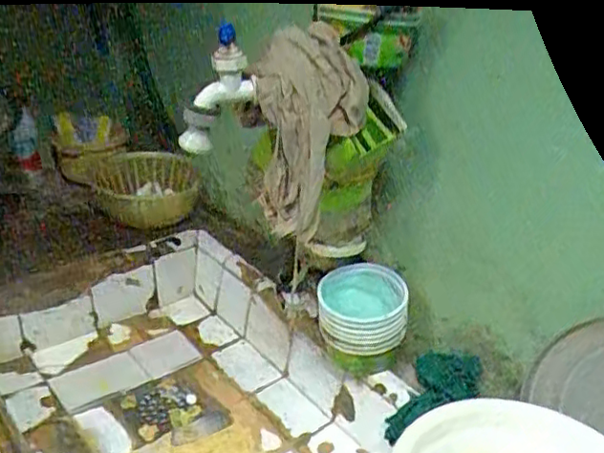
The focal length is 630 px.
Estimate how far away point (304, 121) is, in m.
0.629
